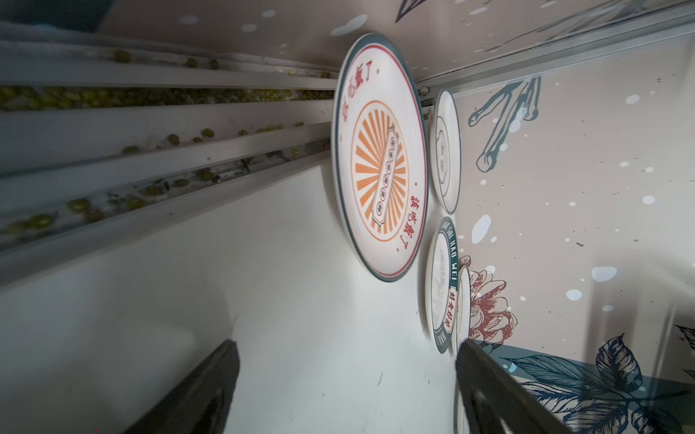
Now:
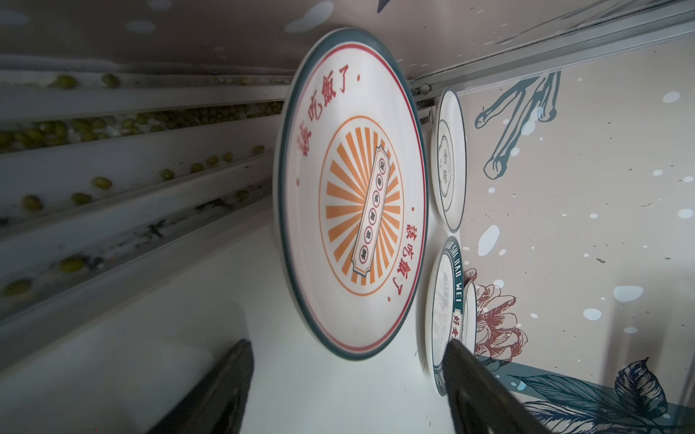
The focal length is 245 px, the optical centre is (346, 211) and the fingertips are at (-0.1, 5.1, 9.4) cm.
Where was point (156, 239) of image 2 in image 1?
[246, 172]
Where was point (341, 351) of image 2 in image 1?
[367, 264]
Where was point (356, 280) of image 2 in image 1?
[374, 227]
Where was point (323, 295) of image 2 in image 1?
[355, 223]
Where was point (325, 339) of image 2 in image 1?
[358, 251]
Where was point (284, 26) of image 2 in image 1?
[331, 30]
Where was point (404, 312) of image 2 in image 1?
[409, 263]
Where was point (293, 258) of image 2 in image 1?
[342, 188]
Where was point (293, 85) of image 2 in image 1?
[342, 69]
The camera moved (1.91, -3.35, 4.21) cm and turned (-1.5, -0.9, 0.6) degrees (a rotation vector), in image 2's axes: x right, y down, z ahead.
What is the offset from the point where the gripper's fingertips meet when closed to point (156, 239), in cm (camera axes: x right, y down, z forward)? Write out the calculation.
Match in image 1: (246, 172)
Lens distortion: small
Without the rotation = (246, 172) rotated by (1.5, 0.9, -0.6) degrees = (250, 167)
Shift in x = 250 - 156 = 94 px
Pixels from centre = 250 - 346 = -96 px
Depth = (focal length * move right - pixels from centre * move ahead) / shift = (245 * 1.91 - (-96) * 4.21) / 94 = (467.95 - (-404.16)) / 94 = 872.11 / 94 = 9.3 cm
Right of the camera = (x - centre x) * depth / focal length = (156 - 346) * 9.3 / 245 = -7.2 cm
Down from the camera = (y - centre y) * depth / focal length = (239 - 211) * 9.3 / 245 = 1.1 cm
Offset = (right, down, depth) - fingertips = (-7.2, 1.1, 9.3) - (-0.1, 5.1, 9.4) = (-7.1, -4.0, -0.1) cm
Between the fingers? no
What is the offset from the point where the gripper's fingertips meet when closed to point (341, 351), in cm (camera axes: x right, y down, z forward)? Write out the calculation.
Match in image 1: (367, 264)
Lens distortion: small
Without the rotation = (367, 264) rotated by (1.5, 0.9, -0.6) degrees = (371, 257)
Shift in y = 257 - 351 = -94 px
Pixels from centre = 257 - 211 = 46 px
Depth = (focal length * move down - pixels from centre * move ahead) / shift = (245 * (-3.35) - 46 * 4.21) / (-94) = (-820.75 - 193.66) / (-94) = -1014.41 / (-94) = 10.8 cm
Right of the camera: about -0.2 cm
Down from the camera: about 5.7 cm
Offset = (right, down, depth) - fingertips = (-0.2, 5.7, 10.8) - (-0.1, 5.1, 9.4) = (-0.1, 0.6, 1.4) cm
Between the fingers? maybe
